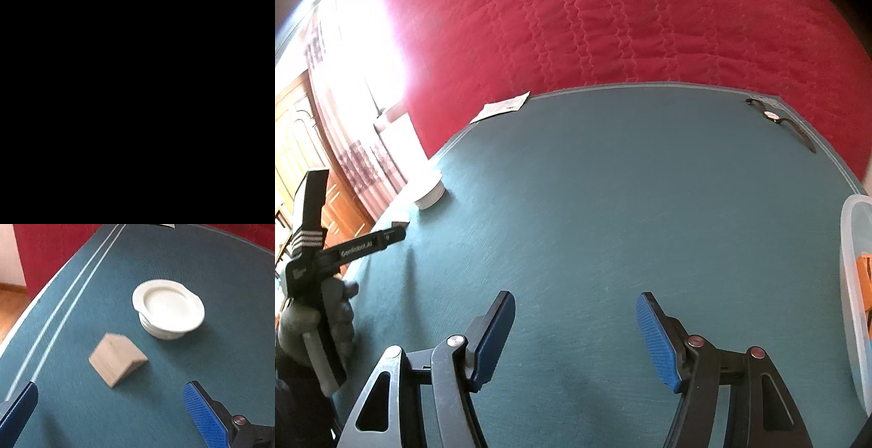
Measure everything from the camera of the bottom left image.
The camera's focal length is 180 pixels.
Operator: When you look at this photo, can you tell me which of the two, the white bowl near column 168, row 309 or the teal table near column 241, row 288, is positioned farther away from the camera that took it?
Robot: the teal table
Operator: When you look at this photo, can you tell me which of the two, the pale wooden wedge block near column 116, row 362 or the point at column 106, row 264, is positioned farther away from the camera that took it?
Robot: the point at column 106, row 264
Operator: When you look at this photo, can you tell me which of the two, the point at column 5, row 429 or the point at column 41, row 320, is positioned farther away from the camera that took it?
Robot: the point at column 41, row 320
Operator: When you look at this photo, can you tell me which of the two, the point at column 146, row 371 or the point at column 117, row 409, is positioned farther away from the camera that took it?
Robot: the point at column 146, row 371
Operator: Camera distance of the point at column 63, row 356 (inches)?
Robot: 5.4 inches
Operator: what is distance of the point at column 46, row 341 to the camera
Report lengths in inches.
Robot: 5.6 inches
